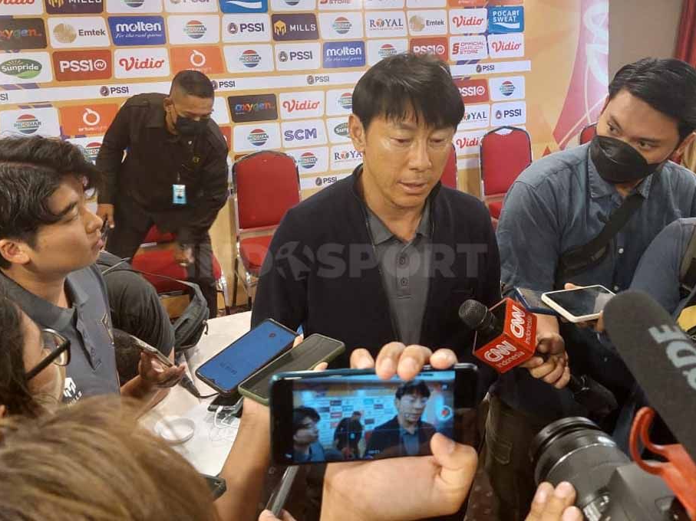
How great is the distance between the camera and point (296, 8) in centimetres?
368

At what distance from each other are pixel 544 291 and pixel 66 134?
296 centimetres

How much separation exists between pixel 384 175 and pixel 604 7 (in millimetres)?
4021

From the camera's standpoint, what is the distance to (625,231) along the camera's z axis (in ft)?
5.27

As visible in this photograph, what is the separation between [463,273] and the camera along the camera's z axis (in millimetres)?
1392

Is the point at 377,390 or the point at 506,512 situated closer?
the point at 377,390

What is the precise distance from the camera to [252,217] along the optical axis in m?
3.66

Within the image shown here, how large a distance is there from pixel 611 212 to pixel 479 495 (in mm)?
1142

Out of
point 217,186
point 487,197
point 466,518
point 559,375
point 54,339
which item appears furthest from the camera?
point 487,197

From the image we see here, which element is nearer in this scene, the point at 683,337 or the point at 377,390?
the point at 683,337

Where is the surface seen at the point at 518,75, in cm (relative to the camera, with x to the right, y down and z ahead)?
(127, -138, 438)

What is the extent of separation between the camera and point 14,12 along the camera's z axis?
125 inches

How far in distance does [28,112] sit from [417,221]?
9.35 feet

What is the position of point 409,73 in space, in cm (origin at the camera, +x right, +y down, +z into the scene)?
(14, -41, 130)

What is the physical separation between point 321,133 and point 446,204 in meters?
2.64

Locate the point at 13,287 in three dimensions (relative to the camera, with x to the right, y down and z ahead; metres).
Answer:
(-0.75, 0.06, 1.29)

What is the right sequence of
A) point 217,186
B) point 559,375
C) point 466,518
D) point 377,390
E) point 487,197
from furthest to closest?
point 487,197 > point 217,186 > point 466,518 > point 559,375 > point 377,390

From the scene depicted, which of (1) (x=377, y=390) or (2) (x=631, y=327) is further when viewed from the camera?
(1) (x=377, y=390)

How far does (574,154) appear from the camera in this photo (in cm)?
165

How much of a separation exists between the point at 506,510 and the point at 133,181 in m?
2.57

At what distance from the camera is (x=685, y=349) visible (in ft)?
1.56

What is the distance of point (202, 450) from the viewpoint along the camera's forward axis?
58.8 inches

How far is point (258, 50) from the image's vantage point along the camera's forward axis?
366 cm
